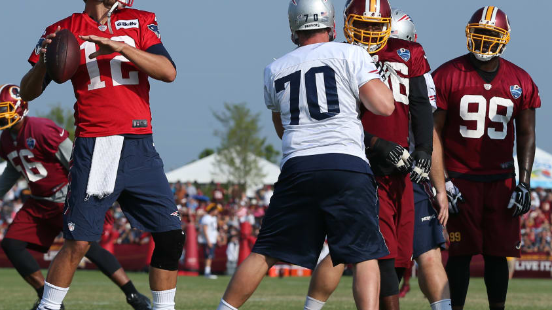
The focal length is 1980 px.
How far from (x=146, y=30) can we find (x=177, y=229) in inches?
45.1

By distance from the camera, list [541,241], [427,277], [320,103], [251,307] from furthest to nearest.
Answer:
[541,241], [251,307], [427,277], [320,103]

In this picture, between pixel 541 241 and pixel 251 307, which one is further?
pixel 541 241

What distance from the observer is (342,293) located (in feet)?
103

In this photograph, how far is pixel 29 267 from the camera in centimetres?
1818

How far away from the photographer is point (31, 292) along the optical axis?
2892 centimetres

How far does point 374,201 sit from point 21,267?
7.93m

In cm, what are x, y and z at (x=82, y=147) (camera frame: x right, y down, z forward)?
(-107, -4, 1100)

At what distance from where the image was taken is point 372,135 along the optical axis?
12125 millimetres

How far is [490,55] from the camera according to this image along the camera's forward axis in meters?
13.7

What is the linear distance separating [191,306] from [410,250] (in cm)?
1004

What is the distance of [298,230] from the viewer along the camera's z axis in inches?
423

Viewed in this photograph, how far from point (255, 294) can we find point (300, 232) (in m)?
18.0

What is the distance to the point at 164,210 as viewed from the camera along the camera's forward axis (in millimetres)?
11121

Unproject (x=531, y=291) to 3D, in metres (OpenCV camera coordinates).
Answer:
(4.38, 2.34, 33.93)

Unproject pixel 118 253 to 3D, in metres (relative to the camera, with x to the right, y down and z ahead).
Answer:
(-4.14, 2.59, 52.10)

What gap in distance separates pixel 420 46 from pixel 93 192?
2916 mm

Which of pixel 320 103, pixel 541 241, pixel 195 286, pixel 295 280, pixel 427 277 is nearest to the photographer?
pixel 320 103

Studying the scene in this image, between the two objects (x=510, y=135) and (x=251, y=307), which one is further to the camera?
(x=251, y=307)

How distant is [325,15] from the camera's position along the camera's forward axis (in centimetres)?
1101

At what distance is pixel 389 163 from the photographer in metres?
11.7

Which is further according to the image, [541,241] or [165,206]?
[541,241]

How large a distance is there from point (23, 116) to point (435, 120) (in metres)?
5.40
